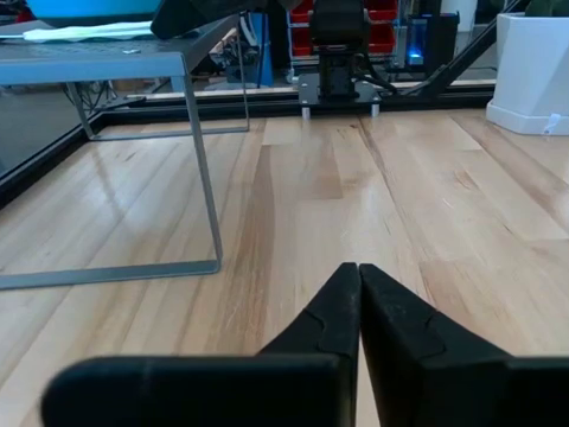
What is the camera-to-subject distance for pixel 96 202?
0.402 meters

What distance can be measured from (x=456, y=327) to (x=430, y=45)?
12.823 feet

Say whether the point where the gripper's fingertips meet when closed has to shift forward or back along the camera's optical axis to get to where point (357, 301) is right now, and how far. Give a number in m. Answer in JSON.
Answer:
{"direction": "back", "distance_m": 0.030}

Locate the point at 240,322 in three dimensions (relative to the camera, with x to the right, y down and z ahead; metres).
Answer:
(-0.027, 0.069, 0.246)

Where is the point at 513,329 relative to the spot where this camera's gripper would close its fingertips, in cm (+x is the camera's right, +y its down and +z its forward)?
(11.8, 5.0, 11.1)

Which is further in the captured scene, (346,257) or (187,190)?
(187,190)

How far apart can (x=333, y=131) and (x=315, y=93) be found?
0.382 feet

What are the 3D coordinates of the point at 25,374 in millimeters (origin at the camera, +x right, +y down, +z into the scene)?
(-144, 90, 229)

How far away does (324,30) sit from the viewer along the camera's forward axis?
1.722 ft

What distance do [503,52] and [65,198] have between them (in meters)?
0.545

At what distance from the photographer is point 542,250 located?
27.7 centimetres

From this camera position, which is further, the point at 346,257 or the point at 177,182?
the point at 177,182

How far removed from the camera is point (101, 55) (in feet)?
0.737

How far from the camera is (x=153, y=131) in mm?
577

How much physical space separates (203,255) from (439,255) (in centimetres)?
18.4

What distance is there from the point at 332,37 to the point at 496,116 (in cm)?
25.5

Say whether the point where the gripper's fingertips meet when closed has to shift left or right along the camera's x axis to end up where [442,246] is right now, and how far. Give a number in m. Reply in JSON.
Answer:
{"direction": "right", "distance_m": 0.105}

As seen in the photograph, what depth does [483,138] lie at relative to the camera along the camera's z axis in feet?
1.562

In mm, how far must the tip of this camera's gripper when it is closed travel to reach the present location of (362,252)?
193

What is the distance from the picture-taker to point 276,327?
0.239 metres

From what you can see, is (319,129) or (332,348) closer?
(332,348)

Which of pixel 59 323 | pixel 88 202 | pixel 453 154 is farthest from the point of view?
pixel 453 154

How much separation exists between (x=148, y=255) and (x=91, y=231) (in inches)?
2.91

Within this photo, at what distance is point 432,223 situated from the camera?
32.2 cm

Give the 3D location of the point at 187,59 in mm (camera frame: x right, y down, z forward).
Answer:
(-53, -85, 220)

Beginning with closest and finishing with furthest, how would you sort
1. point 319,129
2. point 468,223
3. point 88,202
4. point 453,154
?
point 468,223
point 88,202
point 453,154
point 319,129

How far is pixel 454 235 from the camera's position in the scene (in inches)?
11.95
